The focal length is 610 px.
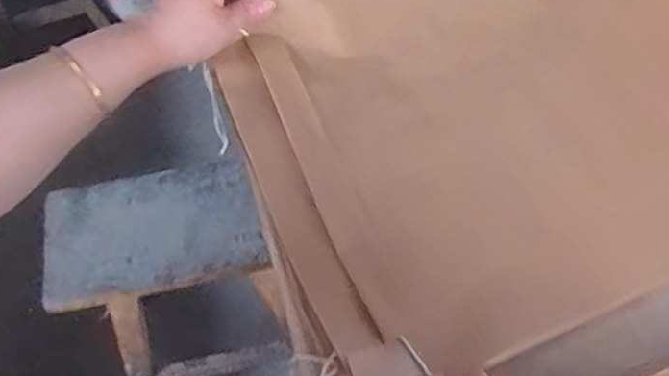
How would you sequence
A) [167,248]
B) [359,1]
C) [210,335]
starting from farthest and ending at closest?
[210,335] → [167,248] → [359,1]

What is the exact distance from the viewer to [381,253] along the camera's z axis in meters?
0.479

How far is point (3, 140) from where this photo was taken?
397 millimetres

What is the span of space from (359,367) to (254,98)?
0.229 m

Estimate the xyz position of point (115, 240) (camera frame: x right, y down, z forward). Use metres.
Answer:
(-0.282, 0.068, 0.795)

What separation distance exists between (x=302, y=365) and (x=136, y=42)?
27.4cm

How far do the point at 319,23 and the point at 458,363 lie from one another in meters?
0.307

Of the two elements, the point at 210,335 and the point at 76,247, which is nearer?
the point at 76,247

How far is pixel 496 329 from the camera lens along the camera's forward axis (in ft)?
1.442

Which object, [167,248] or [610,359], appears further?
[167,248]

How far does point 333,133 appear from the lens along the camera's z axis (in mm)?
508

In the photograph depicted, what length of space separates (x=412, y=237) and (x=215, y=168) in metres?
0.433

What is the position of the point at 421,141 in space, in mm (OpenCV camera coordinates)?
(74, -39, 513)

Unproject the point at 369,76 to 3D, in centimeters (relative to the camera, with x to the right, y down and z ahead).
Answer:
(3.1, -9.9, 53.6)

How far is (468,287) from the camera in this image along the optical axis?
459mm

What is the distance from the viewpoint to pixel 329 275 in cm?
48.1

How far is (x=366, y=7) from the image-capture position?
1.826ft

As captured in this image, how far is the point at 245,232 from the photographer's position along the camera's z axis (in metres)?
0.804

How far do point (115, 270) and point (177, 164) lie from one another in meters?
0.166

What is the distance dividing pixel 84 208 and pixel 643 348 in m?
0.687

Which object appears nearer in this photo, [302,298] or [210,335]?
[302,298]

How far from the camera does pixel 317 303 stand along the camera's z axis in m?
0.477

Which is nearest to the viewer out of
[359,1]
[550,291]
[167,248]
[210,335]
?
[550,291]
